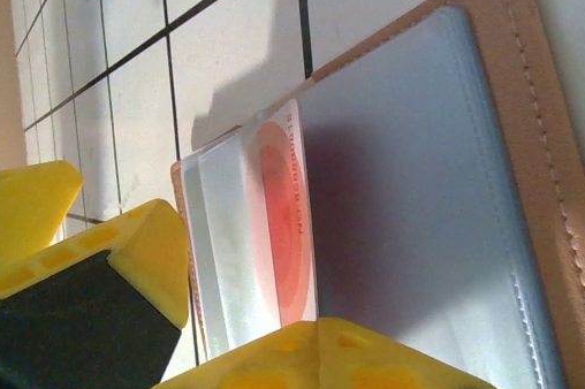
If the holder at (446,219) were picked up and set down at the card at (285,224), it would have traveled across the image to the left.
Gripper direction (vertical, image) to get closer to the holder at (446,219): up.
